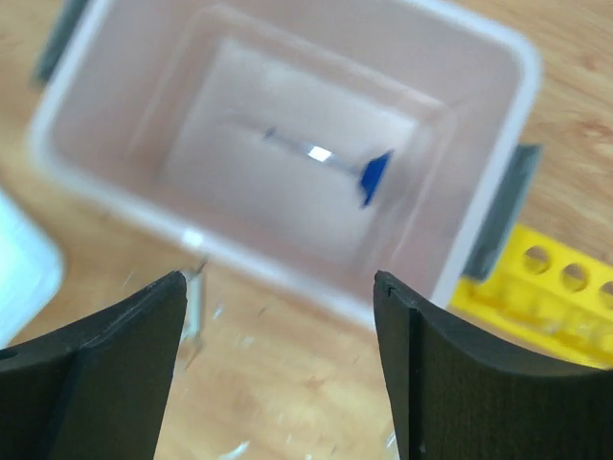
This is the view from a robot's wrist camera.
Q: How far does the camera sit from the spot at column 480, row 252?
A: Close to 27.4 cm.
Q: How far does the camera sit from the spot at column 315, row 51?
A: Close to 39.9 cm.
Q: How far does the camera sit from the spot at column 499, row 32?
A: Close to 26.7 cm.
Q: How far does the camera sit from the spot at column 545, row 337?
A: Close to 38.1 cm.
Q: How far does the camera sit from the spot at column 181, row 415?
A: Close to 39.1 cm.
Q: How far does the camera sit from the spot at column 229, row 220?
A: Close to 40.2 cm.
